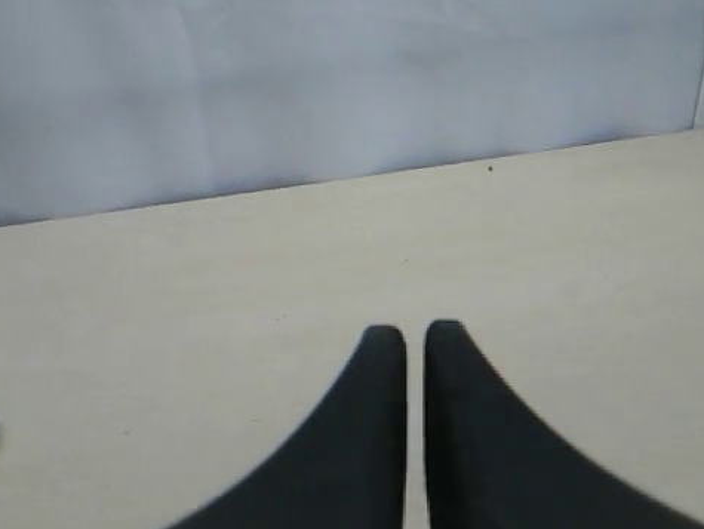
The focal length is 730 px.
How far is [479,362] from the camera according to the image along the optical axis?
0.102 meters

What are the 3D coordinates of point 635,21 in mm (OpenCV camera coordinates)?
(252, -216, 629)

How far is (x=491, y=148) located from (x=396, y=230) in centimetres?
15.9

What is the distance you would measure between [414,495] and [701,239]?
1.003 ft

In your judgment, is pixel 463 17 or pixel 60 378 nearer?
pixel 60 378

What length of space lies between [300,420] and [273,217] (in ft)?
0.866

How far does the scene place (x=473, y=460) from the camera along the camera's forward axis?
0.250 feet

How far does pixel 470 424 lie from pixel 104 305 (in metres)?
0.520

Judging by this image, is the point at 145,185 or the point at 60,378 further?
the point at 145,185

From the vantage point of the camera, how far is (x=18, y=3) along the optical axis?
0.599 meters

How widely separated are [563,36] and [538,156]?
0.114 m

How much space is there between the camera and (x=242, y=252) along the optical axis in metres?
0.607

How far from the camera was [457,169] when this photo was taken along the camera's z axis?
0.687 meters

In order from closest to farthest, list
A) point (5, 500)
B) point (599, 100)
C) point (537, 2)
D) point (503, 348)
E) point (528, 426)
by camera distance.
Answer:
point (528, 426) → point (5, 500) → point (503, 348) → point (537, 2) → point (599, 100)

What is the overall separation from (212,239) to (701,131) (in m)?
0.474

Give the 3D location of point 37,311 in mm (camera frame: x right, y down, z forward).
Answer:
(-236, 35, 571)

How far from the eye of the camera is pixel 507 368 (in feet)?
1.442

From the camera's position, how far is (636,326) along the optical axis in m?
0.456

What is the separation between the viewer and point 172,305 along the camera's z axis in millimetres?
551

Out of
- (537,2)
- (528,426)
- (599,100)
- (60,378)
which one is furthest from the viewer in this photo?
(599,100)

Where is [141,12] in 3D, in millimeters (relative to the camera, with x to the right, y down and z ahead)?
(-175, -210, 607)

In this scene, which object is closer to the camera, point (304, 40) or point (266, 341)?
point (266, 341)

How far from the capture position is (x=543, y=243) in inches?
21.80
